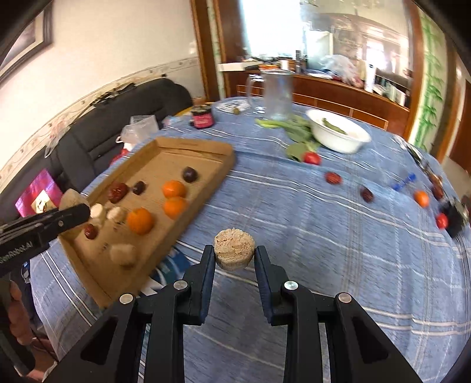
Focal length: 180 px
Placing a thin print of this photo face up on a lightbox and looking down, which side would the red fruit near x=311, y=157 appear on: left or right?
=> right
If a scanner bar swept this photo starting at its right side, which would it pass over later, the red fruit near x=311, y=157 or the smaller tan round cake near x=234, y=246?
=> the smaller tan round cake
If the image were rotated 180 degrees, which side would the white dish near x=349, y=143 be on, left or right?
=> left
